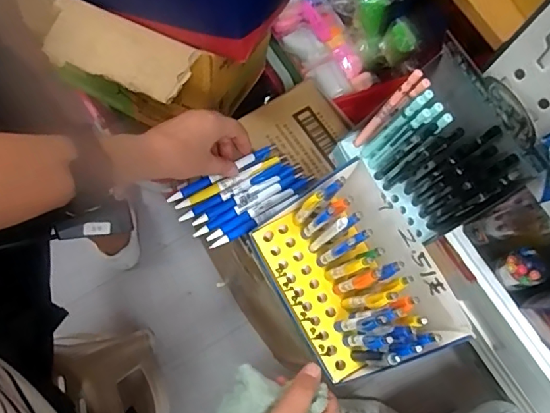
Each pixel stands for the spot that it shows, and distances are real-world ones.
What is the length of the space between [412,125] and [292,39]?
11.77 inches

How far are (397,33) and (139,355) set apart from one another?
603 millimetres

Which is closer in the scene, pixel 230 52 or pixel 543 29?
pixel 543 29

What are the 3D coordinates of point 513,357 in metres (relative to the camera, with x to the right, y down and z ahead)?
(0.326, 0.211, 0.724)

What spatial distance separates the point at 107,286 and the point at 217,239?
1.423 feet

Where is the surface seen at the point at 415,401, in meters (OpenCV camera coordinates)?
(0.240, 0.342, 0.892)

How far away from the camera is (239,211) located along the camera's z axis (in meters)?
0.558

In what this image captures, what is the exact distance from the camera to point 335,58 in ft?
2.372

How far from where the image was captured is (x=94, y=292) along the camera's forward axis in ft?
2.881

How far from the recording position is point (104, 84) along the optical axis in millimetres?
667

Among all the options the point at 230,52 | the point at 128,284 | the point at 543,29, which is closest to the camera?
the point at 543,29

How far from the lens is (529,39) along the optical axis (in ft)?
1.293

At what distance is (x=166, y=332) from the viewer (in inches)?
35.01

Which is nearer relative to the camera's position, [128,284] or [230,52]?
[230,52]

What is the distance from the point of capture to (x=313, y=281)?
0.521 metres

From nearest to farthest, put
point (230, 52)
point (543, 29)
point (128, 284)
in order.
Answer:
1. point (543, 29)
2. point (230, 52)
3. point (128, 284)

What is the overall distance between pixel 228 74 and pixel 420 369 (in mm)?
619

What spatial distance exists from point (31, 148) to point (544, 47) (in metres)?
0.399

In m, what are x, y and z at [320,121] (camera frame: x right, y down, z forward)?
(0.051, -0.102, 0.612)

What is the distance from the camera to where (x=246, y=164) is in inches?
22.73

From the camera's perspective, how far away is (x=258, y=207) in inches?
22.00

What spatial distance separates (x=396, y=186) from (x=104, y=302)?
58.4cm
